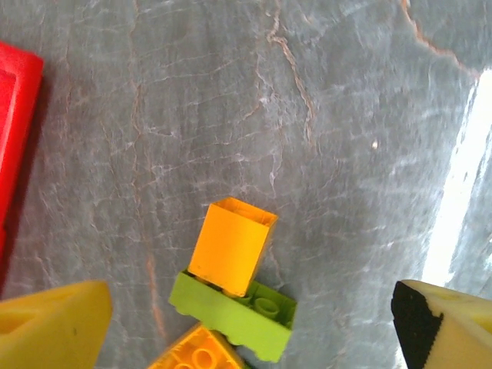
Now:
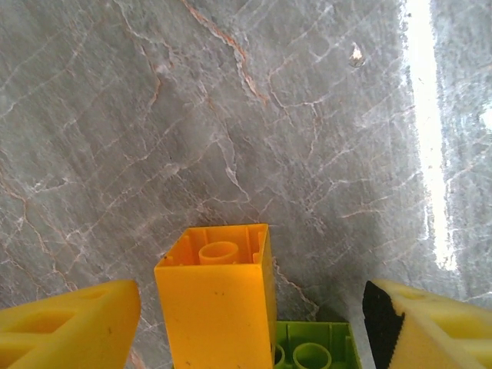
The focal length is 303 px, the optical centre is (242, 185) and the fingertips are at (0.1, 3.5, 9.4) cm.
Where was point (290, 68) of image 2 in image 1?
[335, 134]
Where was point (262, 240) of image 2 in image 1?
[272, 222]
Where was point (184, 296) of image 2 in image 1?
[218, 226]
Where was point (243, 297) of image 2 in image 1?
[249, 242]
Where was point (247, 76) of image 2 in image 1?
[308, 127]
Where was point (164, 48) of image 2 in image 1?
[270, 89]
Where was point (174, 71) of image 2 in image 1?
[269, 104]
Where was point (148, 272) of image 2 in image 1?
[190, 212]
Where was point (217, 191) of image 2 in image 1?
[258, 183]
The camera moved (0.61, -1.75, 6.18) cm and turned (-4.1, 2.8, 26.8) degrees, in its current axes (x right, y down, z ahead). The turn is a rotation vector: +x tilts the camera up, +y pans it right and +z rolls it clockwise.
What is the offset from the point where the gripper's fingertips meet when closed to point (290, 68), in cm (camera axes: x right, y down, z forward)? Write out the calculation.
Match in image 1: (335, 134)
Lens distortion: small, but the point shifts too little to triangulate reliably
Depth by eye: about 9.7 cm
Right of the camera = (x - centre x) * depth / focal length = (290 - 242) * 9.7 / 303 = 1.5 cm
Down from the camera = (y - centre y) * depth / focal length = (68 - 185) * 9.7 / 303 = -3.7 cm
From the fingertips = (right, down, depth) - fingertips = (1.5, -3.7, 9.7) - (0.1, 3.5, 9.4) = (1.4, -7.2, 0.3) cm
Between the fingers? no
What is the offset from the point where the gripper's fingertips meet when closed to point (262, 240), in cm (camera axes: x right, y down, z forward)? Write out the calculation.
Match in image 1: (272, 222)
Lens distortion: small
Corrected for the turn = (272, 222) rotated by (4.1, -2.8, -26.8) degrees = (266, 187)
Disparity in y = 187 - 240 = -53 px
Pixels from centre = 187 - 185 = 2 px
Depth = (focal length * move down - pixels from centre * move ahead) / disparity = (303 * (-1.75) - 2 * 6.18) / (-53) = (-530.25 - 12.36) / (-53) = -542.61 / (-53) = 10.2 cm
Right of the camera = (x - centre x) * depth / focal length = (262 - 242) * 10.2 / 303 = 0.7 cm
Down from the camera = (y - centre y) * depth / focal length = (240 - 185) * 10.2 / 303 = 1.9 cm
From the fingertips = (right, down, depth) - fingertips = (0.7, 1.9, 10.2) - (0.1, 3.5, 9.4) = (0.6, -1.6, 0.8) cm
Between the fingers? maybe
